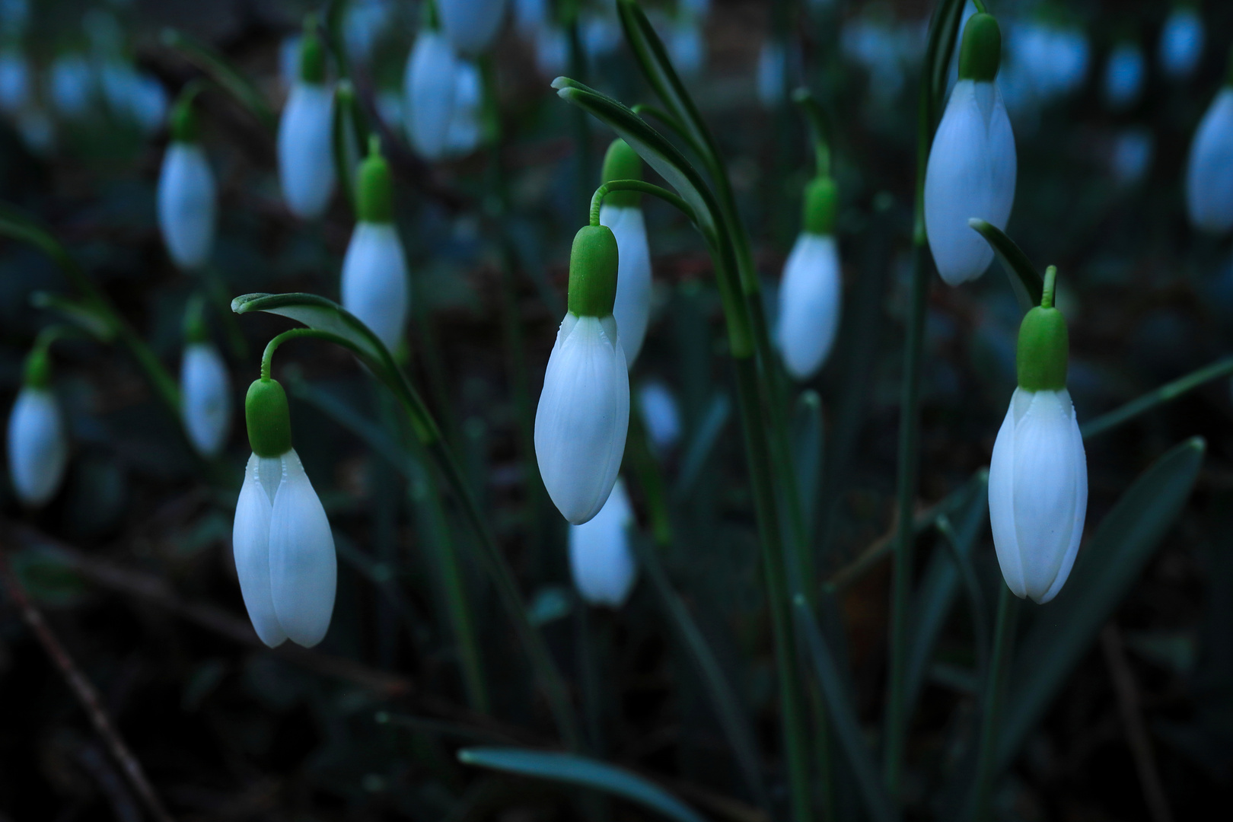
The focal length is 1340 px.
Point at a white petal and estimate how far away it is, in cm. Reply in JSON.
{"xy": [582, 415], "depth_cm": 12.7}
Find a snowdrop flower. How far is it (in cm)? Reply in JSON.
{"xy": [1038, 463], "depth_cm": 12.7}
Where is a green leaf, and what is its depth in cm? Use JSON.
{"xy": [1096, 589], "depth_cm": 16.5}
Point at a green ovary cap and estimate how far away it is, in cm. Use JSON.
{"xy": [594, 272], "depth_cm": 12.8}
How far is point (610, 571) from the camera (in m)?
0.182
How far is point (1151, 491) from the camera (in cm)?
16.0
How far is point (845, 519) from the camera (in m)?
0.227
